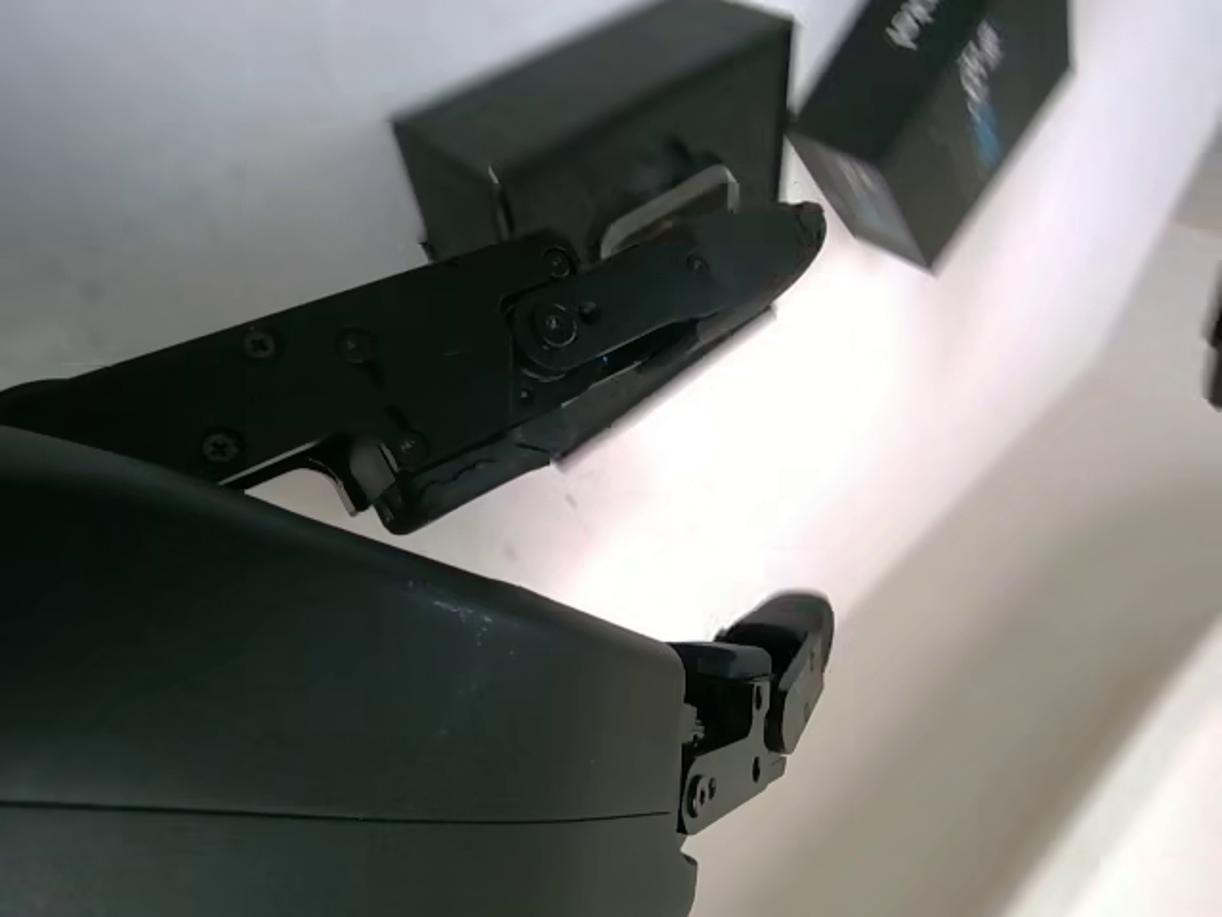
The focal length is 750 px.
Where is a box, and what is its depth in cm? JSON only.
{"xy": [594, 125], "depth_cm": 14.1}
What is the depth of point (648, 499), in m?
0.32
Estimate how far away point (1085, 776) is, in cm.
77.4
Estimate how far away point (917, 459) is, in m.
0.57
